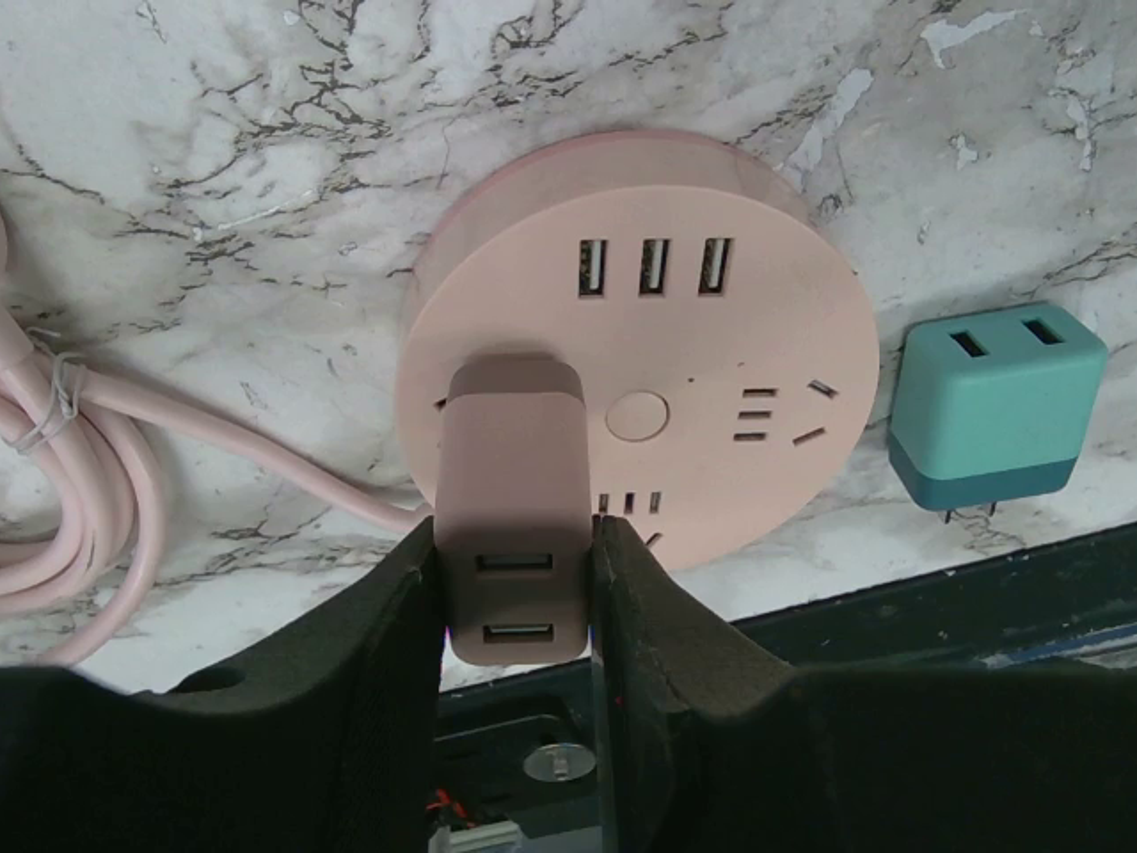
[request] Suppose this picture is shown in a mirrored, selfie-style preview. Does the hub appear on the left or right side of the plug?
a. left b. right
[reply] a. left
[request] If someone behind the camera can't find the hub, should I say check to the right or left of the plug?
a. left b. right
[reply] b. right
